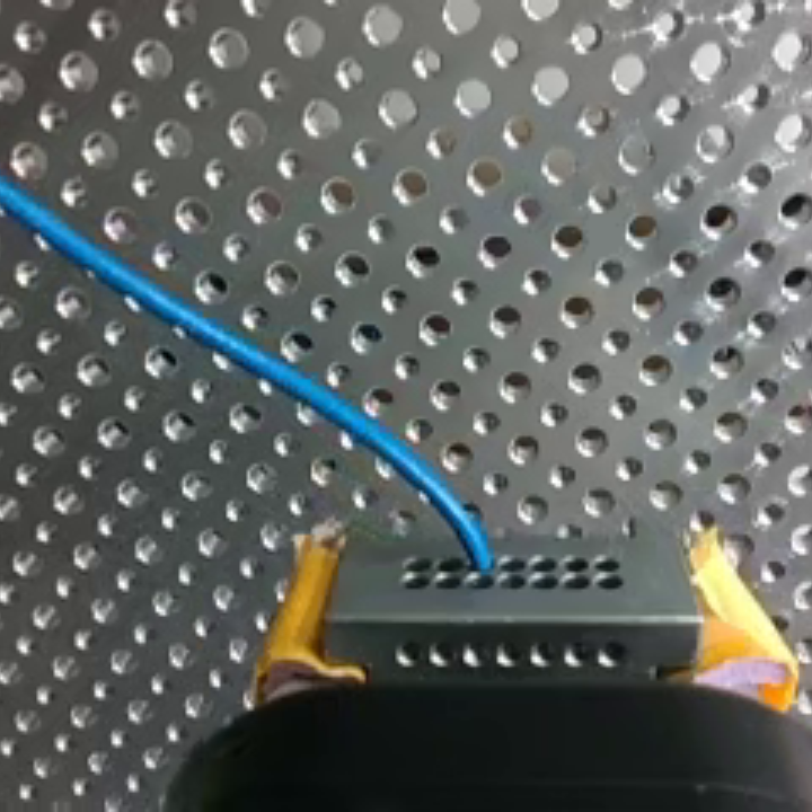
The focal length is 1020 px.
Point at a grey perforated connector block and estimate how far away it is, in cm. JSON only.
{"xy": [583, 614], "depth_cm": 11.1}
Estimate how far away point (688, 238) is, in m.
0.274
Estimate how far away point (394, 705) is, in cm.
8.3
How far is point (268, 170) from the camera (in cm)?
27.0
